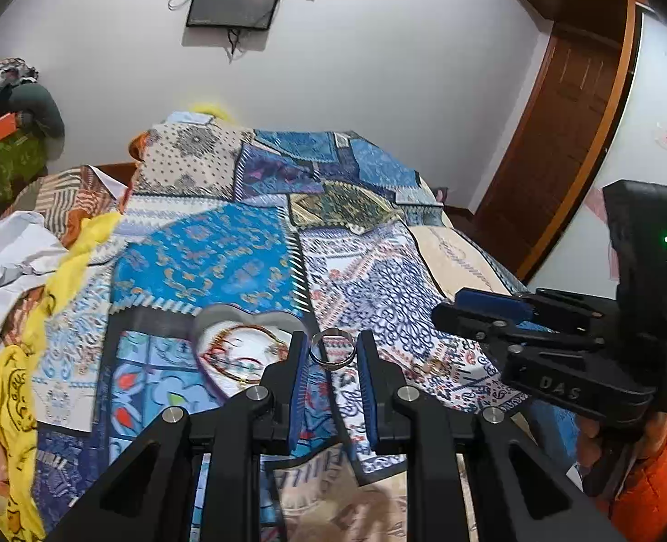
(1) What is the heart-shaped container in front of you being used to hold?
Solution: Jewellery, such as bracelets
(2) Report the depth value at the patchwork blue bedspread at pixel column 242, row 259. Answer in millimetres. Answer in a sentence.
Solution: The depth is 318 millimetres.
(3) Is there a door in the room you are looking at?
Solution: Yes, a brown one
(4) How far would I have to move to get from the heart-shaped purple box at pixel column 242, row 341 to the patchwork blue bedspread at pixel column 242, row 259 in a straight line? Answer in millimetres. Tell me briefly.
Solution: About 124 millimetres, straight-line.
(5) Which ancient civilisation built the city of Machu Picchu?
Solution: The Inca
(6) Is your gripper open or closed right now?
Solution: My gripper is partly open, with a gap between its two fingers.
